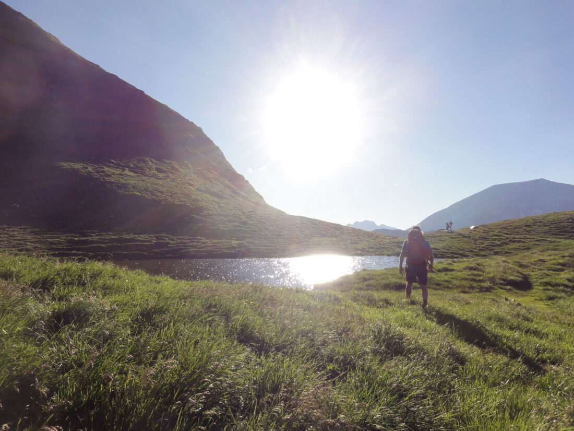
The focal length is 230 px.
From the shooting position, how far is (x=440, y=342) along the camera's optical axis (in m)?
4.70

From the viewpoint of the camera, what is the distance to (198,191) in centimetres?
7194

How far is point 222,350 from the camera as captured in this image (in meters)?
2.91

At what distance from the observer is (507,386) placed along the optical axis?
11.3ft

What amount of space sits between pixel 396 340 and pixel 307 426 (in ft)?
9.78

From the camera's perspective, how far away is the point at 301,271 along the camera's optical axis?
29734mm

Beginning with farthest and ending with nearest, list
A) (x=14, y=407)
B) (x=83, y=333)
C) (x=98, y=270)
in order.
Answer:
(x=98, y=270), (x=83, y=333), (x=14, y=407)

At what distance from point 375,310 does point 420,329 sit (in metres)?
1.93

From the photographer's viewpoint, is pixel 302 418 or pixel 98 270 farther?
pixel 98 270

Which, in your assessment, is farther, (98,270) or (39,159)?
(39,159)

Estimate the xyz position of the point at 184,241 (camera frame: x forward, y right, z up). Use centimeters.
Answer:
(3981, -1766, -443)

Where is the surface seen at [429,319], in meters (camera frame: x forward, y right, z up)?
(7.05, 4.36, -3.20)

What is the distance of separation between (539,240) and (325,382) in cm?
7590

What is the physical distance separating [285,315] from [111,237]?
39742 mm

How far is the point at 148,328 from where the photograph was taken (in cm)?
321

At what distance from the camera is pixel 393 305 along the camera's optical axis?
29.6 ft

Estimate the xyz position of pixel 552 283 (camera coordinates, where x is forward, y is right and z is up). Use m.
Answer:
(15.23, 17.61, -4.53)

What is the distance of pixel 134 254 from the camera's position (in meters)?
30.3

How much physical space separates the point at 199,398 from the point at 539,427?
329 centimetres

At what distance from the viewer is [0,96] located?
6575cm

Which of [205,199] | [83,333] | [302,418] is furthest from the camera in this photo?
[205,199]

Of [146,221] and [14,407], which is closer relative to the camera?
[14,407]

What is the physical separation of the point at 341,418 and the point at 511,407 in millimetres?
2254
